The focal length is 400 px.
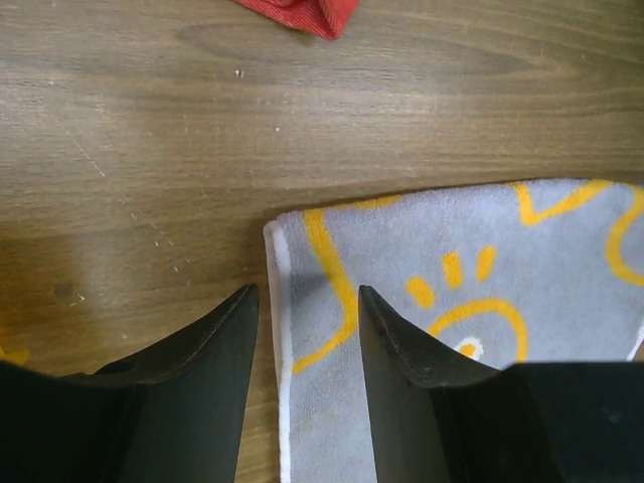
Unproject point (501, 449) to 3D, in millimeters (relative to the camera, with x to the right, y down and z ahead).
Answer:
(16, 19, 36)

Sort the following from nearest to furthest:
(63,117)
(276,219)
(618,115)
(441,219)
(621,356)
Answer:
(63,117)
(276,219)
(441,219)
(618,115)
(621,356)

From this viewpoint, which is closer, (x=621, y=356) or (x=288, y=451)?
(x=288, y=451)

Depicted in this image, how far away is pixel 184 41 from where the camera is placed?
0.450 feet

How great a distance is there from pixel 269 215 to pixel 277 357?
65 millimetres

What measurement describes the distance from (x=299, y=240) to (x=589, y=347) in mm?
210

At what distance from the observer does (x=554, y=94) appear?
195 mm

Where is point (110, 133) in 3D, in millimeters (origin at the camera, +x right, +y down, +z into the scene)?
(-76, -40, 138)

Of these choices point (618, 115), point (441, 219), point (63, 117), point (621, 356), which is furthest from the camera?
point (621, 356)

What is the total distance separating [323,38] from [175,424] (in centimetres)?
13.0

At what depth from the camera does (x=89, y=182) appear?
14.1cm

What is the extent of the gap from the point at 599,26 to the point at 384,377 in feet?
0.70

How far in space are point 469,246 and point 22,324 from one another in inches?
7.68

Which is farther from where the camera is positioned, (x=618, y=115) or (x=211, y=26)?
(x=618, y=115)

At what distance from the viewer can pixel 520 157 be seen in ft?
0.65

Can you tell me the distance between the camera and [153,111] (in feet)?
0.46

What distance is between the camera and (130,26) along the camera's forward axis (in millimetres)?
131

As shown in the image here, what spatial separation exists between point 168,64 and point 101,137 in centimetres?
3.5

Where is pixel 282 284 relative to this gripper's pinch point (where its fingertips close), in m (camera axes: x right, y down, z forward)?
(-0.011, -0.003, 0.017)

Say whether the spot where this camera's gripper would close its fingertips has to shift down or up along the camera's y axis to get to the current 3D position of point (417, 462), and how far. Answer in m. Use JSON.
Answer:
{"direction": "down", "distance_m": 0.016}

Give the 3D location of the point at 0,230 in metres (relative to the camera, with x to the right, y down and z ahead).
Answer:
(-0.113, -0.005, 0.136)

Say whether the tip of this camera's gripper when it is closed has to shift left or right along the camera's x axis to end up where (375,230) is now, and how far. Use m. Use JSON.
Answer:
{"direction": "right", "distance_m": 0.030}

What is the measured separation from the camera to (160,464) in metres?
0.06

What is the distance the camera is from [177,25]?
0.14 metres

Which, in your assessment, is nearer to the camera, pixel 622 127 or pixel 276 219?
pixel 276 219

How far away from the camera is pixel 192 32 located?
13.7 centimetres

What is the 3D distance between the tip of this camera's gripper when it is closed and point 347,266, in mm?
32
